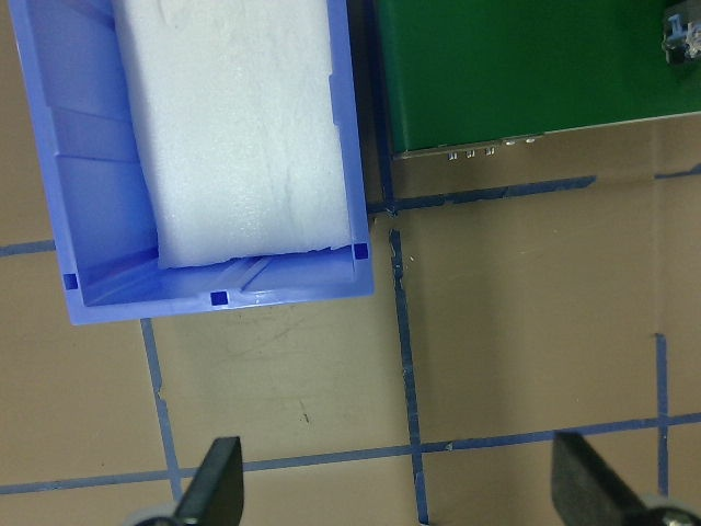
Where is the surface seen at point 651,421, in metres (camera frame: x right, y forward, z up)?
(0.289, 0.492, -0.152)

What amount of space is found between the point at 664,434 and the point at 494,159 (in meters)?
0.318

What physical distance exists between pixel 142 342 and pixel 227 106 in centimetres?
23.7

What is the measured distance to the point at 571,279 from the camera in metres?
0.470

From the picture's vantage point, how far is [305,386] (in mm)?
488

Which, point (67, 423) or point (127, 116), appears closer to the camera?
point (127, 116)

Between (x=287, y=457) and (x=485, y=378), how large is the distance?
0.683 ft

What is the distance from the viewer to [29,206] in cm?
46.0

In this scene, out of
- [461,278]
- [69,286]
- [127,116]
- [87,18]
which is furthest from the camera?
[461,278]

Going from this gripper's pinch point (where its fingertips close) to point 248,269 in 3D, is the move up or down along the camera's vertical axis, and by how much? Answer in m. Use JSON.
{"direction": "up", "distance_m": 0.054}

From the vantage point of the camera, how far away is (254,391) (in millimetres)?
489

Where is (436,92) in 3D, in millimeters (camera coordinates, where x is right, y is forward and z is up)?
(60, 368, 125)

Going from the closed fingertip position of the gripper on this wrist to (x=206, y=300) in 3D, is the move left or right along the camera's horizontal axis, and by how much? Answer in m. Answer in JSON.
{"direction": "left", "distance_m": 0.104}

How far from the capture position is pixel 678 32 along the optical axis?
0.364 m

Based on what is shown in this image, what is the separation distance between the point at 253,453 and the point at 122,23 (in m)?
0.394

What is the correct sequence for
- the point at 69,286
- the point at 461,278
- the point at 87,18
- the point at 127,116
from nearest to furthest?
the point at 69,286 → the point at 87,18 → the point at 127,116 → the point at 461,278

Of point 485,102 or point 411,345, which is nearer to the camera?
point 485,102

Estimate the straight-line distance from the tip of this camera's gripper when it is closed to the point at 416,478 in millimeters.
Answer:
379

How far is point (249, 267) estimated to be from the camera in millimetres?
395

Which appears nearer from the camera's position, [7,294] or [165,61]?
[165,61]

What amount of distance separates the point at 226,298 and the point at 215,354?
185 millimetres

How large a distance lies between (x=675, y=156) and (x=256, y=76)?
0.369 m

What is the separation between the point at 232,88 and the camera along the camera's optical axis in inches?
15.49

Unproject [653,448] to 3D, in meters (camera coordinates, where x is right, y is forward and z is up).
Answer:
(0.294, 0.497, -0.180)

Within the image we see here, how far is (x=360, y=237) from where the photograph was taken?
322mm

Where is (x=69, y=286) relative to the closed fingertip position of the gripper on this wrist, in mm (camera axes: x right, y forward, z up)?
(-191, 159, 44)

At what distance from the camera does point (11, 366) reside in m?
0.486
